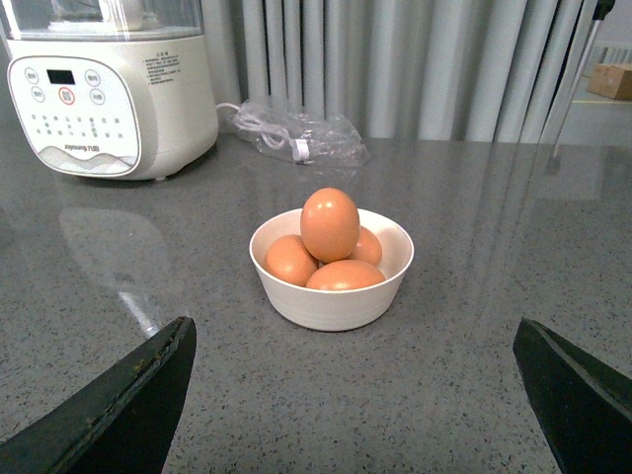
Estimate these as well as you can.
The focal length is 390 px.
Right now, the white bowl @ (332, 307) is 0.149 metres from the gripper tips.
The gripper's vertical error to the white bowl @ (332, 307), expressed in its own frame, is 0.090 metres down.
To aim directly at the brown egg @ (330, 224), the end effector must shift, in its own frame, down.
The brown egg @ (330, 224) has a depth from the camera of 0.263 metres.
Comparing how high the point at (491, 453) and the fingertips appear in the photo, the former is lower.
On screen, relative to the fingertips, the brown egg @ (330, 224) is higher.
